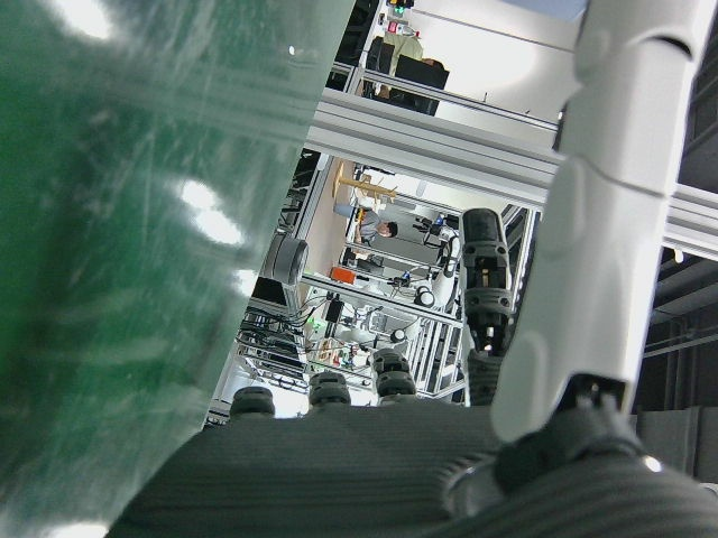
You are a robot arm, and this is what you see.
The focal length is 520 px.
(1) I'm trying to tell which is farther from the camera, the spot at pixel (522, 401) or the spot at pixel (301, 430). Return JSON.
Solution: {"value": "spot at pixel (301, 430)"}
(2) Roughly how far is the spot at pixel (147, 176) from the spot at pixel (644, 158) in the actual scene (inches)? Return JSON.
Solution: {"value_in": 3.8}
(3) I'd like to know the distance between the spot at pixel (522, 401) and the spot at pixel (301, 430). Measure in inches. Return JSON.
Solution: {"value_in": 1.8}
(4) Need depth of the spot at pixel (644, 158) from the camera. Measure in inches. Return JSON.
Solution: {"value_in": 2.9}
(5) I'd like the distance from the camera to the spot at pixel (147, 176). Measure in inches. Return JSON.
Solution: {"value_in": 4.5}
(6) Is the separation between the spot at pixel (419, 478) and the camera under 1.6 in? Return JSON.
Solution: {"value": false}
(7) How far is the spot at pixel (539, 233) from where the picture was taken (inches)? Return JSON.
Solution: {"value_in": 3.2}
